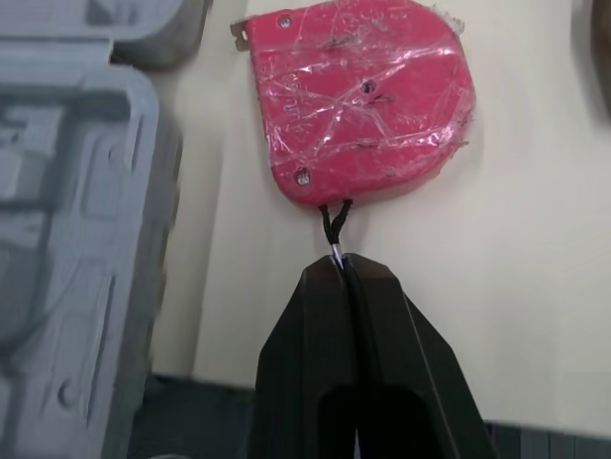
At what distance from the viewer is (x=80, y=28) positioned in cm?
11.4

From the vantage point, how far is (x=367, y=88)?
4.05 inches

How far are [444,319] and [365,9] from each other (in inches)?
3.49

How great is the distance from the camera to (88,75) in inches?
4.23

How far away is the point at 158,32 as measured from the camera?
110 millimetres

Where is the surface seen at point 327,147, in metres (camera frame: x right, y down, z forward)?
(0.006, -0.021, 0.101)

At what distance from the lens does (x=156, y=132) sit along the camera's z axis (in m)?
0.103

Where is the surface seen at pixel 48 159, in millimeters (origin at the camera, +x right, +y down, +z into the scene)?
(-76, -21, 114)

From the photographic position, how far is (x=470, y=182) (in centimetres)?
11.3

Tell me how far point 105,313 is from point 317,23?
9.5 cm

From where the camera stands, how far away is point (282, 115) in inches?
4.12

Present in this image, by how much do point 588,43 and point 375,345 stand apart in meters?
0.120

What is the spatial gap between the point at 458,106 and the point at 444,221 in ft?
0.105

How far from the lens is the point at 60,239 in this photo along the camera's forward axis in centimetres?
11.7

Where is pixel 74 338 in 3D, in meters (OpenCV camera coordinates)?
(-0.066, 0.031, 0.111)

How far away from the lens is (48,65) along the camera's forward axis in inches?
4.35

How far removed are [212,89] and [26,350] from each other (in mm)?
96

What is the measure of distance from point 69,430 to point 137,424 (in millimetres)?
17
